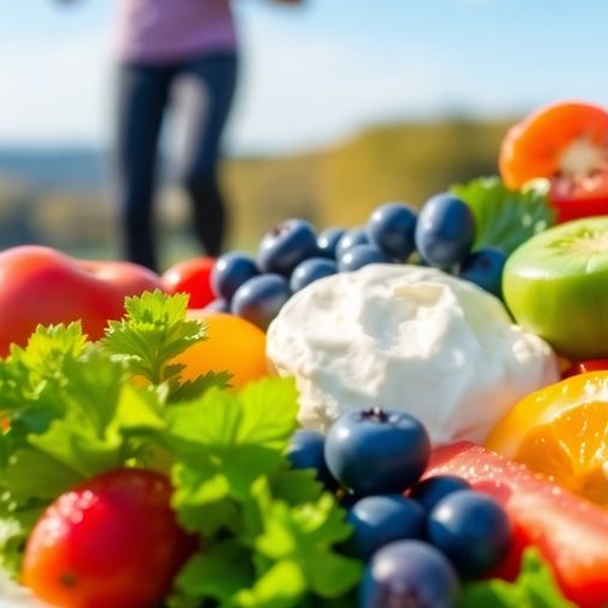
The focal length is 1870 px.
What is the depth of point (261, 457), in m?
0.355
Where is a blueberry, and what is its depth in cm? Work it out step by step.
Pixel: (378, 451)
Edge pixels: (327, 451), (430, 451)
Apparent size = 430 − 327 = 103 px
True size ≈ 2.0 cm
Depth = focal length × true size ÷ apparent size = 1870 × 2.0 ÷ 103 = 36.3 cm
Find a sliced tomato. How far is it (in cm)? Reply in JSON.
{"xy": [575, 158], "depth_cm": 52.4}
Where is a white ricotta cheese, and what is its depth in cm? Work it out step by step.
Pixel: (407, 352)
Edge pixels: (266, 333), (556, 371)
Apparent size = √((556 − 266)² + (371 − 333)²) = 292 px
True size ≈ 6.8 cm
Depth = focal length × true size ÷ apparent size = 1870 × 6.8 ÷ 292 = 43.5 cm
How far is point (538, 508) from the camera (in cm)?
36.6
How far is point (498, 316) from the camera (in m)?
0.455
